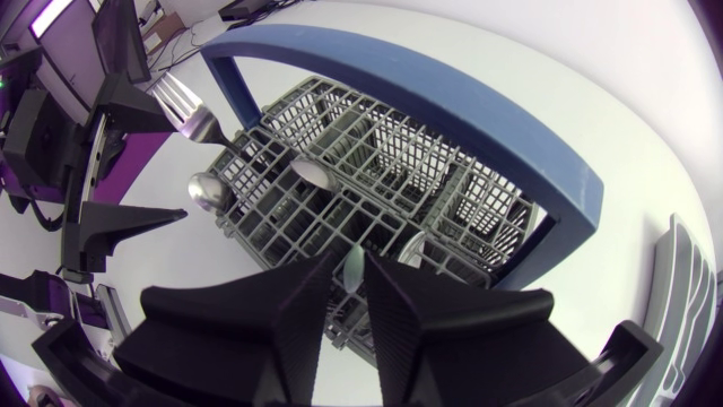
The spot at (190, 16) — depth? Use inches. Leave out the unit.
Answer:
48.2
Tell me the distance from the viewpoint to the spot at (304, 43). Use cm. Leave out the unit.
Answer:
7.1
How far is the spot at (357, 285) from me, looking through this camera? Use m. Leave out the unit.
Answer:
0.120
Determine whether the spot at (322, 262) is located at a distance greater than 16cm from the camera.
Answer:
No
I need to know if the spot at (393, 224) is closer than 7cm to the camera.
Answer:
No
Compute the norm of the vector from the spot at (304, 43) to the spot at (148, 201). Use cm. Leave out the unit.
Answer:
45.4
